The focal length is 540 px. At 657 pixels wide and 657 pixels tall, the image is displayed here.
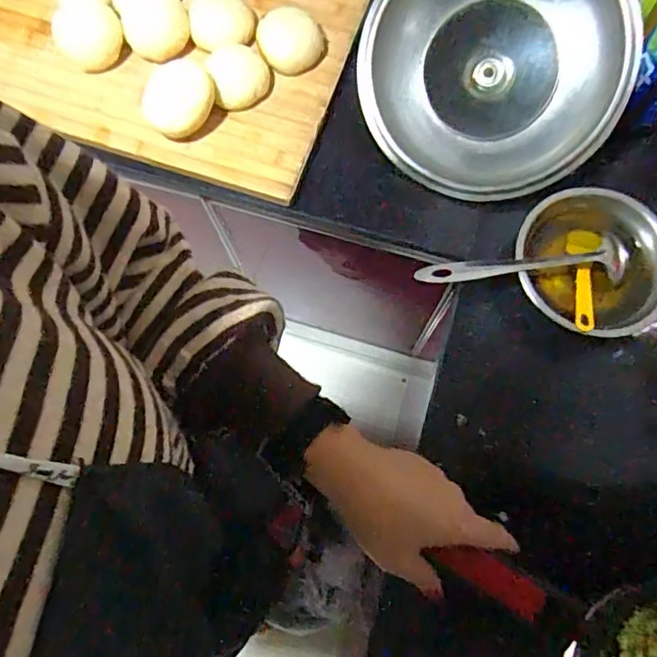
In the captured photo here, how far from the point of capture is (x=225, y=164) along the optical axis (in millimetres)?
654

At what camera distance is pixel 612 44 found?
0.588 metres

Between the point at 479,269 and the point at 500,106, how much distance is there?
232mm

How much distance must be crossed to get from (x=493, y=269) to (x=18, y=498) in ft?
1.612

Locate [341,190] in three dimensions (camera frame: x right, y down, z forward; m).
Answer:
(0.015, -0.165, 0.646)

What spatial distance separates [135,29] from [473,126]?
0.443m

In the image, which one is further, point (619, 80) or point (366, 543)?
point (619, 80)

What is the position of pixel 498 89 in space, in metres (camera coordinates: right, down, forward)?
(0.206, -0.289, 0.656)

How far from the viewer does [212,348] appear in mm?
349

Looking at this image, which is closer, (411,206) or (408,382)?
(411,206)

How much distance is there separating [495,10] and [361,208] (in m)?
0.275

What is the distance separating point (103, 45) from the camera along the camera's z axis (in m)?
0.667

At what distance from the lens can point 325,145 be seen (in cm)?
65.2

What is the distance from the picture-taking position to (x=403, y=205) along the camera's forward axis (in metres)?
0.650

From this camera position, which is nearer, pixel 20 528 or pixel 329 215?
pixel 20 528

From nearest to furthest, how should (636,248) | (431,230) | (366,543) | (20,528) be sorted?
(20,528) → (366,543) → (636,248) → (431,230)

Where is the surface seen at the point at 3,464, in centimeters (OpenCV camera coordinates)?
(-10.9, 4.6, 18.0)

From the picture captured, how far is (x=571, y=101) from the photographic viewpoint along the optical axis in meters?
0.625

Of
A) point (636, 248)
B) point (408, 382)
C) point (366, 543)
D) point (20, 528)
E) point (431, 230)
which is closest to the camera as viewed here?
point (20, 528)

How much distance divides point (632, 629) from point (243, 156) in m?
0.617

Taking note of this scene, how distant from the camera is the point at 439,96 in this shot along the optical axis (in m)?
0.672

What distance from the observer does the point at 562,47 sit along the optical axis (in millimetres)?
617

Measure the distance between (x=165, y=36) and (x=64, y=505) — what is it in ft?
2.144
